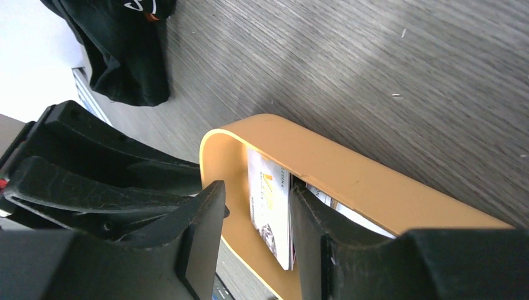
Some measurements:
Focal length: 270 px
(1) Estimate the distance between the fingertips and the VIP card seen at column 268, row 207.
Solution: 28 mm.
